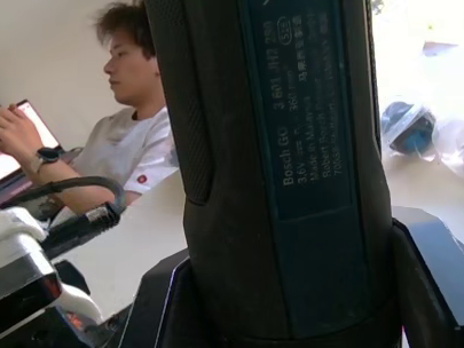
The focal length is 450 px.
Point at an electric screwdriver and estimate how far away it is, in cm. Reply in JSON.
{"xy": [262, 30], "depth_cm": 5.9}
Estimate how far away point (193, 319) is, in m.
0.077
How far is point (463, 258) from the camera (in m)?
0.068
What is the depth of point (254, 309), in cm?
7.4
